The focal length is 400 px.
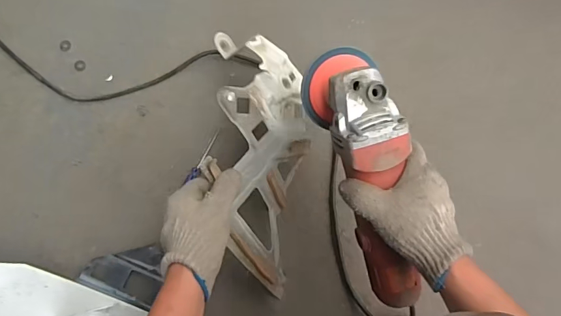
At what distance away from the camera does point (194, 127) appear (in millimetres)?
601

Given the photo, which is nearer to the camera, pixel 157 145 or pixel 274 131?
pixel 274 131

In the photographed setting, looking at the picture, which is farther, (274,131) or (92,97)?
(92,97)

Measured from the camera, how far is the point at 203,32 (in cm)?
65.3

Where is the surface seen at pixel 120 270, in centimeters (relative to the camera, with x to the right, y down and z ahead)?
(-21.9, 15.4, 55.2)

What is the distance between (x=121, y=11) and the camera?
643mm

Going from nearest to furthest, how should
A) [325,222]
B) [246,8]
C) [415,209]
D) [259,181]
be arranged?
[415,209] → [259,181] → [325,222] → [246,8]

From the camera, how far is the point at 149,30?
2.106 feet

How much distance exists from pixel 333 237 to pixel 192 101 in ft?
0.95

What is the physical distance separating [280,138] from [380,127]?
6.22 inches

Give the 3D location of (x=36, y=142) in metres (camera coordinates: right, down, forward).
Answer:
(-0.358, -0.023, 0.592)

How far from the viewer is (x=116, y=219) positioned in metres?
0.57

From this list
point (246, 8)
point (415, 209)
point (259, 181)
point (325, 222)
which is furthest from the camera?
point (246, 8)

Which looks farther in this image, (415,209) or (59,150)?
(59,150)

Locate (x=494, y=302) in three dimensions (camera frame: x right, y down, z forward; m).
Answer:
(0.183, 0.124, 0.345)

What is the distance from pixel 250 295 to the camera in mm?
576

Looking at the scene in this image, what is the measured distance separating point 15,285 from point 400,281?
18.27 inches

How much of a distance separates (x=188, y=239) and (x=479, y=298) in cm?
27.2

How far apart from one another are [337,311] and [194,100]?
1.218ft

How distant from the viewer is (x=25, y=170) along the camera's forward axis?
58.2 cm

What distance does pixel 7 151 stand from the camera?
58.6cm

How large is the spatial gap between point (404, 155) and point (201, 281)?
232 millimetres

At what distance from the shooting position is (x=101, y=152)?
1.949 feet
